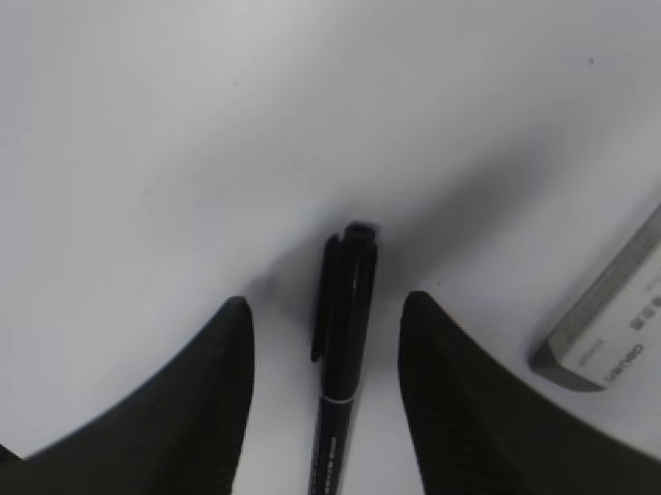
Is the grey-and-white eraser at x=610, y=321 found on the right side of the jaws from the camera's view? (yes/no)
yes
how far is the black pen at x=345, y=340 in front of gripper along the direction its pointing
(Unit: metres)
About 0.006 metres, forward only.
